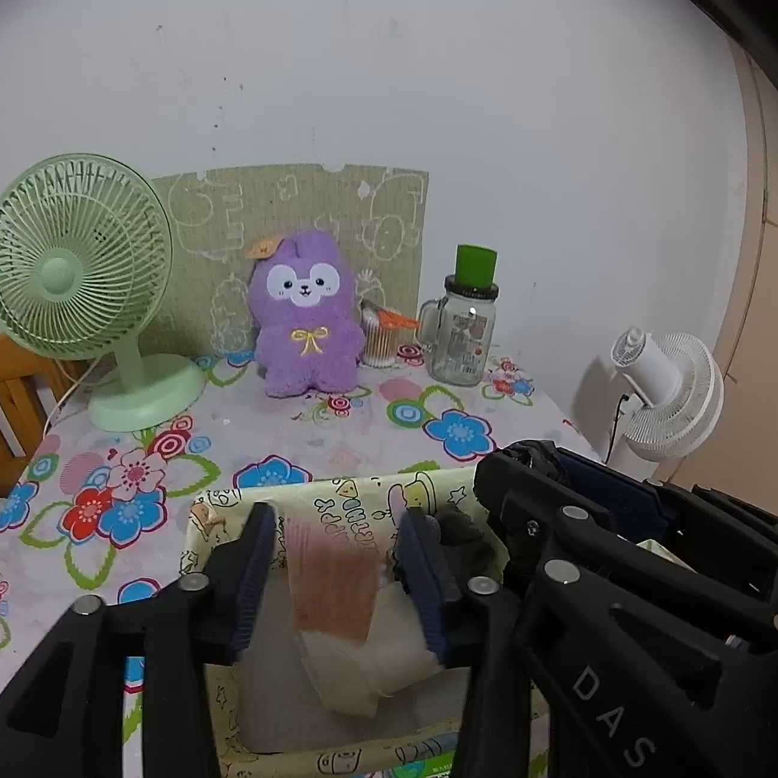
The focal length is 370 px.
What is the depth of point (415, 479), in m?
0.22
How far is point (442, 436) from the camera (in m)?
0.41
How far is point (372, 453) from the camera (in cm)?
38.3
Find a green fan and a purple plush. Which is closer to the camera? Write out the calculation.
Green fan: pixel (76, 241), depth ≈ 23.6 cm
Purple plush: pixel (302, 290), depth ≈ 43.3 cm
Compare the depths: 23.6 < 43.3
Closer: green fan
